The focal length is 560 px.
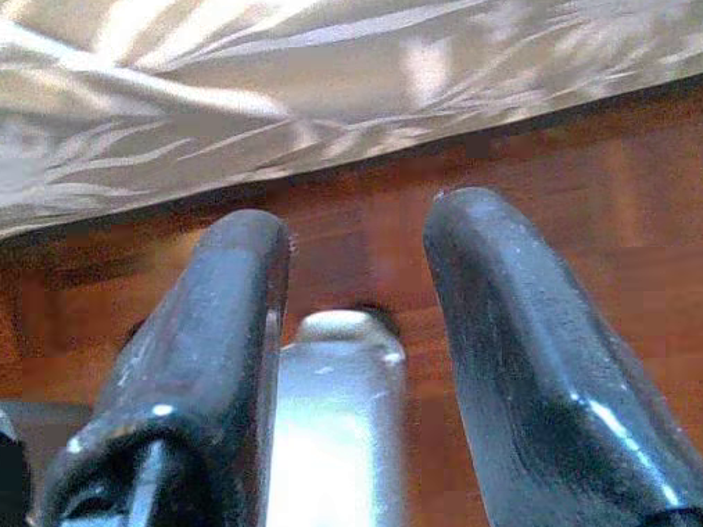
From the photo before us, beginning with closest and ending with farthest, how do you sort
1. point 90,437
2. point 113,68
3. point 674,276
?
point 90,437, point 113,68, point 674,276

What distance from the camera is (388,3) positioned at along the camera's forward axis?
11.10 inches

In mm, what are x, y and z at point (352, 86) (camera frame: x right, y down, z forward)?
(1, -108, 342)

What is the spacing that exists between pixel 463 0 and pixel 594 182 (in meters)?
0.433

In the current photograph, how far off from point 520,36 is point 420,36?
0.236ft

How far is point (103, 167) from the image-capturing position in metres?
0.371

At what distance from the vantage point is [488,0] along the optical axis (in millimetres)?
300

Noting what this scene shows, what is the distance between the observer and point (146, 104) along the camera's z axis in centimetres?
31.4

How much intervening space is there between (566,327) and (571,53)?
36.8 cm

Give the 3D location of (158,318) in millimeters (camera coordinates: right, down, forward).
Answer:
(-23, 6, 65)

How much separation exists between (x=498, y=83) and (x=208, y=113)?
0.199 m

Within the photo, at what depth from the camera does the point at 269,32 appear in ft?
0.926

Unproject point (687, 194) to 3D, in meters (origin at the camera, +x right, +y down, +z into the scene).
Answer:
(0.394, -0.080, 0.648)

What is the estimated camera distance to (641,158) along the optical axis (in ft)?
2.132

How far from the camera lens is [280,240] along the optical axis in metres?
0.086

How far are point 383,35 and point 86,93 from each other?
0.162 m

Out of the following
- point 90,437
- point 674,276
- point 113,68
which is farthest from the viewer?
point 674,276

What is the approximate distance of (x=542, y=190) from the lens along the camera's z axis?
26.05 inches

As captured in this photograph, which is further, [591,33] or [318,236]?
[318,236]

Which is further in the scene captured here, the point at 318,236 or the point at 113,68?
the point at 318,236

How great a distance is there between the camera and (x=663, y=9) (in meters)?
0.347

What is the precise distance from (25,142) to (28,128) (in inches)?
0.63
